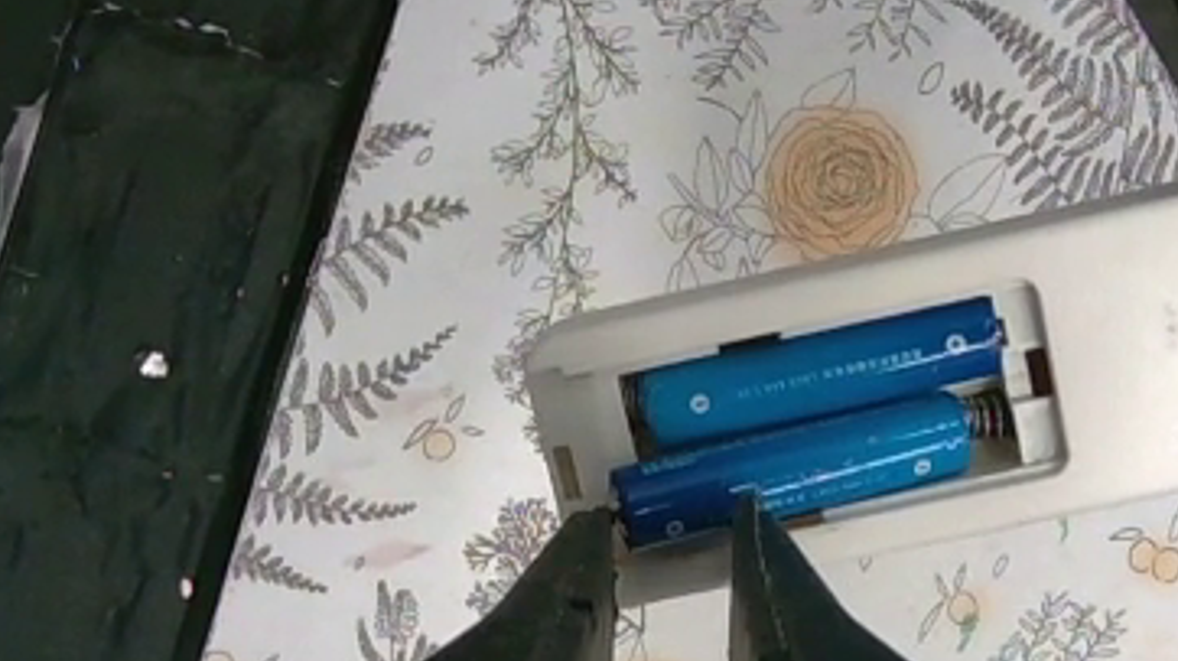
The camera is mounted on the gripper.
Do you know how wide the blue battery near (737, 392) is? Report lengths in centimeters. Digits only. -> 1.0
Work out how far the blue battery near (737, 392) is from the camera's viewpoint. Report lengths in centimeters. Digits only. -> 15.1
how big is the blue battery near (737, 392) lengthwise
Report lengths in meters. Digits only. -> 0.045
